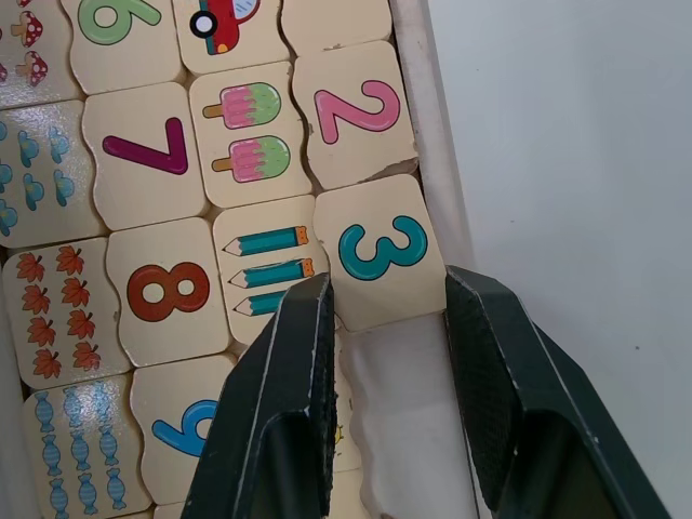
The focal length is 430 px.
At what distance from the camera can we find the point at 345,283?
107mm

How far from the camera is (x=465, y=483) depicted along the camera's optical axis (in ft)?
0.367

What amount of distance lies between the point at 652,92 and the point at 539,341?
0.094m

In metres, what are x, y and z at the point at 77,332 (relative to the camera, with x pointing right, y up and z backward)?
(-0.070, -0.020, -0.107)

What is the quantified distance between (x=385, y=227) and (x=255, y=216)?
0.109 ft

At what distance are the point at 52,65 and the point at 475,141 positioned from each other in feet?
0.373

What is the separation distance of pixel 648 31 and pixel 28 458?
20.4 centimetres

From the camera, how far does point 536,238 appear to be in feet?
0.377

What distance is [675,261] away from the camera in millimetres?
117

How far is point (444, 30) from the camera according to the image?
0.114 meters

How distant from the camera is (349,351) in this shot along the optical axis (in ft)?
0.357

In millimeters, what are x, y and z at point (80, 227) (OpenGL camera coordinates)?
(-69, 7, -108)

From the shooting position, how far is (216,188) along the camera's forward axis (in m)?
0.109

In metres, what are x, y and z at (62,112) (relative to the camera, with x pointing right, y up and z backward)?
(-0.075, 0.037, -0.108)

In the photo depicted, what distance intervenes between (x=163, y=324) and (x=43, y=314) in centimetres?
3.1

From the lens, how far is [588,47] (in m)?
0.117

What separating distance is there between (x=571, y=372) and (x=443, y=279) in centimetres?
4.5

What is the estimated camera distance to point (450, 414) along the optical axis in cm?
11.1
